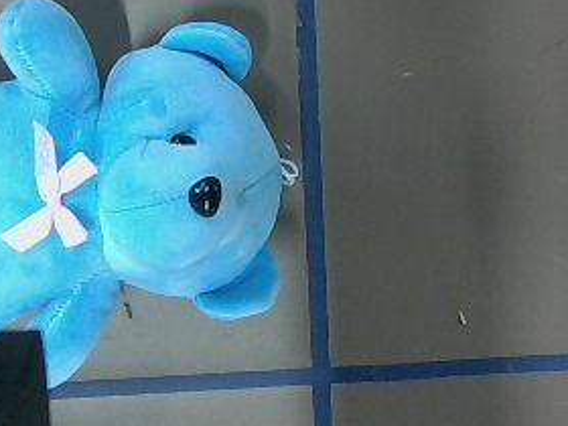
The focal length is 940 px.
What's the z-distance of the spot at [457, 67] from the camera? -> Approx. 467 millimeters
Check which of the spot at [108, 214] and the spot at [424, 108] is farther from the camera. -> The spot at [424, 108]
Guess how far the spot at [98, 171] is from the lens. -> Approx. 408 millimeters
